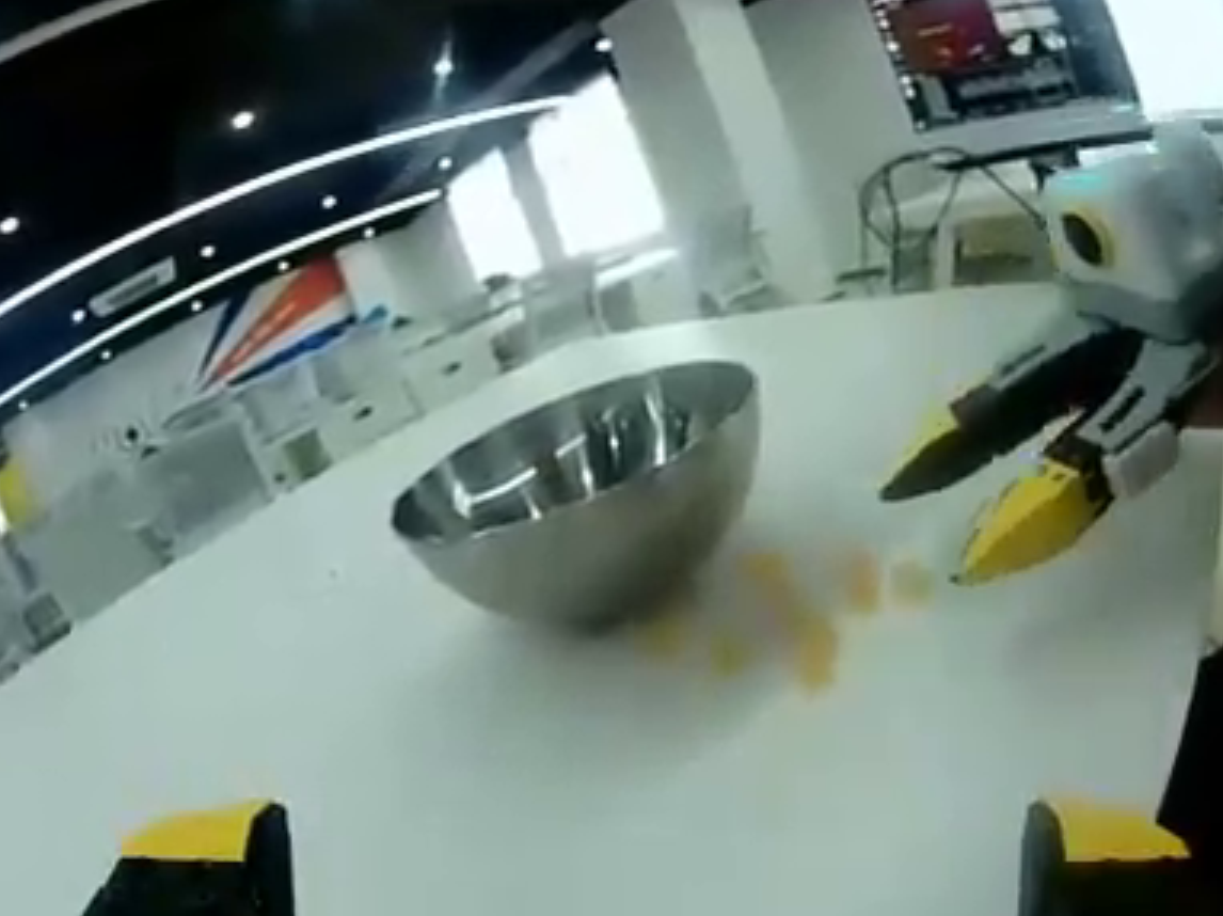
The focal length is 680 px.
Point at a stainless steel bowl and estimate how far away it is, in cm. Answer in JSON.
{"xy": [593, 501], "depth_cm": 24.5}
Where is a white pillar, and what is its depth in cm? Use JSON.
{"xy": [721, 155], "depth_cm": 370.2}
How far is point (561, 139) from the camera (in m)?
4.83
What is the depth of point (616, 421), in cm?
40.2
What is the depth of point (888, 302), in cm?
81.3
